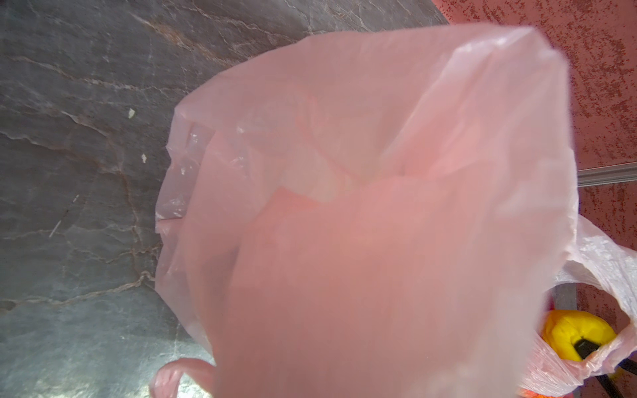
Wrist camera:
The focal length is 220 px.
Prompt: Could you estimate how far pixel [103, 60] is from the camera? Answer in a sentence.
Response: The camera is 0.146 metres from pixel [103, 60].

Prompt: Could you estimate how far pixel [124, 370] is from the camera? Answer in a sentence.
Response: The camera is 0.135 metres from pixel [124, 370].

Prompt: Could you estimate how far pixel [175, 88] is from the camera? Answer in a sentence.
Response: The camera is 0.164 metres from pixel [175, 88].

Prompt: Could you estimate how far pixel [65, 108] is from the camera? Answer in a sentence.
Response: The camera is 0.135 metres from pixel [65, 108].

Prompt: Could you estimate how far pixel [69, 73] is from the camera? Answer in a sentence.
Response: The camera is 0.137 metres from pixel [69, 73].

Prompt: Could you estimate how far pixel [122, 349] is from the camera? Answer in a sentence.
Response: The camera is 0.136 metres from pixel [122, 349].

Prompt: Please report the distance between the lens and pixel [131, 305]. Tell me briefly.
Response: Approximately 0.140 metres.

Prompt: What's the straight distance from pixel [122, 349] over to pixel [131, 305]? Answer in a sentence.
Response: My estimate is 0.023 metres.

